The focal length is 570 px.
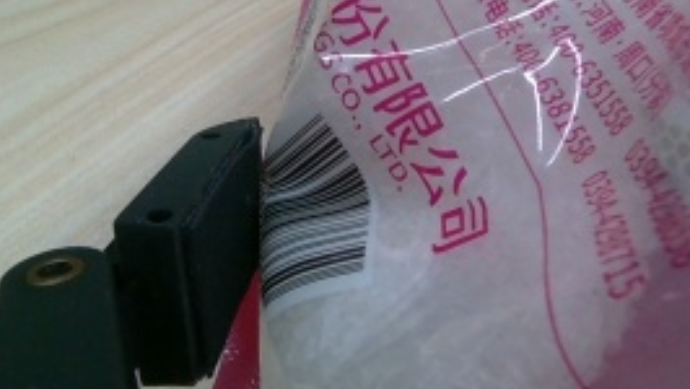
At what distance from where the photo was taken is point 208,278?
7.3 centimetres

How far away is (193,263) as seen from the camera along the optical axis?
7.0cm

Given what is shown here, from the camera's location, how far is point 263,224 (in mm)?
90

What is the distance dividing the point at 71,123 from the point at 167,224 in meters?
0.106

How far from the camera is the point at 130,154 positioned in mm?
156

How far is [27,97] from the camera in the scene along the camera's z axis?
16.0 cm

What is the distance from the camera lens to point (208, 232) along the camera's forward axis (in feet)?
0.243

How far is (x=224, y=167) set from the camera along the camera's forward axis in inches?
3.23

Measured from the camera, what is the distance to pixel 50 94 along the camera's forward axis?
6.37 inches

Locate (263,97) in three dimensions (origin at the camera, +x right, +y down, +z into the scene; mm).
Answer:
(-25, -30, 176)

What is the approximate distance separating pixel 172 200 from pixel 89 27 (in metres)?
0.131

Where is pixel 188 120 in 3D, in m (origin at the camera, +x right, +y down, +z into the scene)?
(-0.045, -0.021, 0.166)

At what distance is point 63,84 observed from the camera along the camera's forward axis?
6.49 inches

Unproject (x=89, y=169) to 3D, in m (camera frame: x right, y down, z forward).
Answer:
(-0.065, -0.007, 0.151)

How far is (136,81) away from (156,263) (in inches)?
4.56
